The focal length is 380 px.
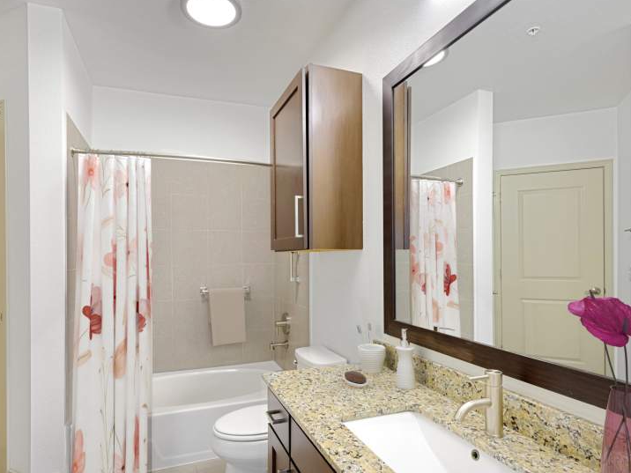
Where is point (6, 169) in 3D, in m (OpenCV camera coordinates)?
(-1.70, -0.37, 2.01)

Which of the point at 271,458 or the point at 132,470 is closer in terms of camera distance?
the point at 271,458

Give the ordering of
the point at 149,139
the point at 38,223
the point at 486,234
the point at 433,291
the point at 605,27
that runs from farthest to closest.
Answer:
the point at 149,139 → the point at 38,223 → the point at 433,291 → the point at 486,234 → the point at 605,27

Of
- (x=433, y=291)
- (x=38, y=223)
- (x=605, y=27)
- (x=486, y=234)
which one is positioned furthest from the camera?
(x=38, y=223)

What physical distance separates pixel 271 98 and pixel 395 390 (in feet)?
8.69

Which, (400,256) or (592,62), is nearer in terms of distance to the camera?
(592,62)

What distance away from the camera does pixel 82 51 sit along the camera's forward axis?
238cm

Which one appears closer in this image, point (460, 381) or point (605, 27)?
point (605, 27)

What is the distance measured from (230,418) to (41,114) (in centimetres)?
191

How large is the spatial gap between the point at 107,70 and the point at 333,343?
7.94ft

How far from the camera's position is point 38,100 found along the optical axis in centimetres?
196

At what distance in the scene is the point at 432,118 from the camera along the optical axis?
137 cm

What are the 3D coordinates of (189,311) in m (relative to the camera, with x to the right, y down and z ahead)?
(-1.03, 0.62, 3.05)

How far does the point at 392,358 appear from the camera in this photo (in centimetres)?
158

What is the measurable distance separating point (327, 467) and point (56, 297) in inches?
70.8

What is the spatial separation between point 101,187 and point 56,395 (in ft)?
3.83

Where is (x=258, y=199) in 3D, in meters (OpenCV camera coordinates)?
(-0.50, -0.32, 3.30)

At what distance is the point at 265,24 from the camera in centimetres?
216

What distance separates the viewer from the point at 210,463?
7.66 ft

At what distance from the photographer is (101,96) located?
9.44ft

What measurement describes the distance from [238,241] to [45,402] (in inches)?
67.8

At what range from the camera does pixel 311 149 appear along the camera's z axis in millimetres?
1710

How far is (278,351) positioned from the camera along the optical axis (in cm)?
319
